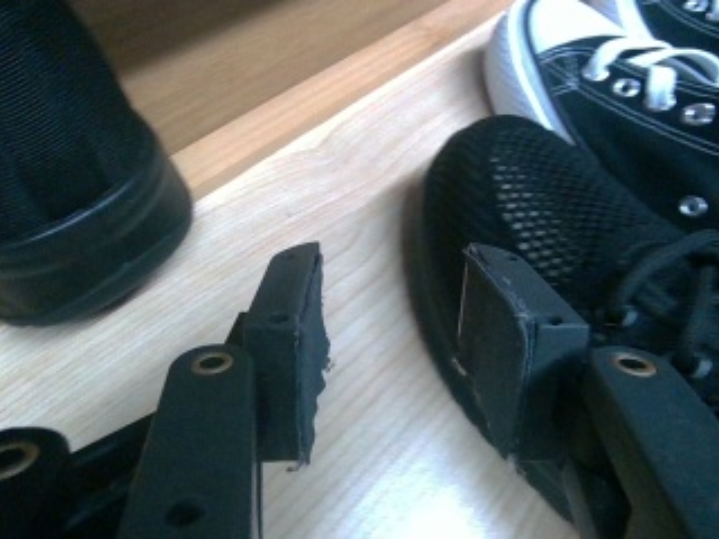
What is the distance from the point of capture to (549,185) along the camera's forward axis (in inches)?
6.71

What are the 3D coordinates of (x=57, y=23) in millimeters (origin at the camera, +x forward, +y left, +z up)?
(122, 77, 63)

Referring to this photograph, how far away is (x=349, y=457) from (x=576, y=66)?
198 mm

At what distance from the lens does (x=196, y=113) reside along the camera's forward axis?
232mm

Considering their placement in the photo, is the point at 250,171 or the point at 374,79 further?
the point at 374,79

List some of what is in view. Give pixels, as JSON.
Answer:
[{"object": "black mesh shoe", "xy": [549, 214]}]

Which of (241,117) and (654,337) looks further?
(241,117)

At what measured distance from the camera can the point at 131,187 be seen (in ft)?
0.484

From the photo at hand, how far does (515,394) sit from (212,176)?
172 millimetres

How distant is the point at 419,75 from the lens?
0.272m

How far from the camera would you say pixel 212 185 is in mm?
214

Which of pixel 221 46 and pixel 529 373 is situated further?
pixel 221 46

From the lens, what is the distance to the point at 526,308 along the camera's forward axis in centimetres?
8.0

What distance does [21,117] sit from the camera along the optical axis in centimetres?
11.6

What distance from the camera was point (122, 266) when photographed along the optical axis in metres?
0.154

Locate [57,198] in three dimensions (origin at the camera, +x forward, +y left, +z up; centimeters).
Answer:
(13.1, 8.3, 1.9)

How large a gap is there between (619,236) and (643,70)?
0.340 ft

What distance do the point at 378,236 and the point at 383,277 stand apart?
2.0cm
